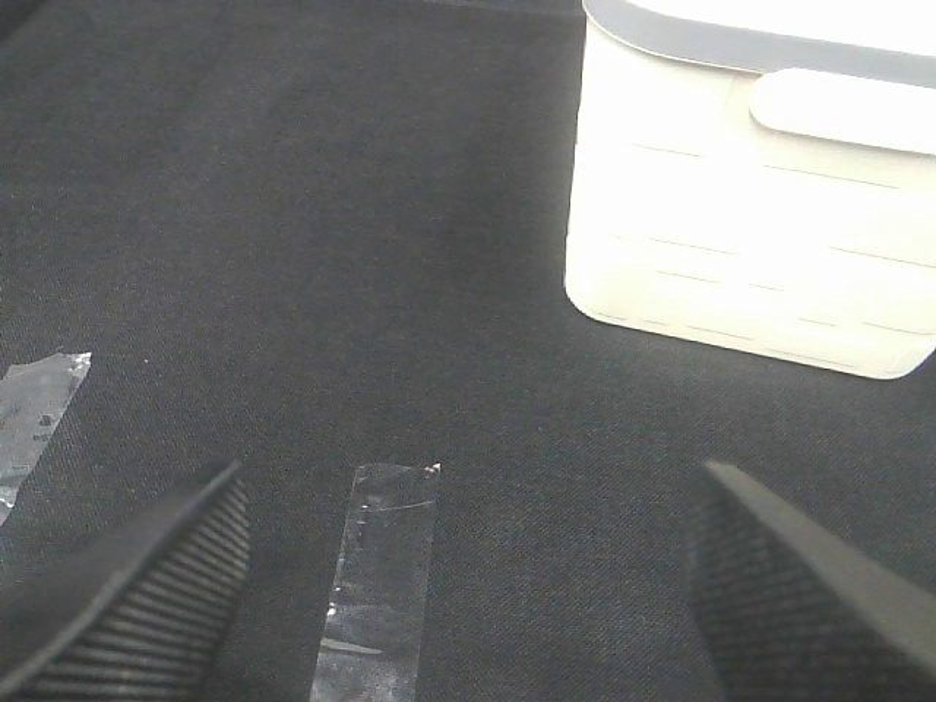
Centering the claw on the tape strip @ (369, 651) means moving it 1.6 inches to the left and 7.1 inches down.
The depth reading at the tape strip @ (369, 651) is 12.9 inches.
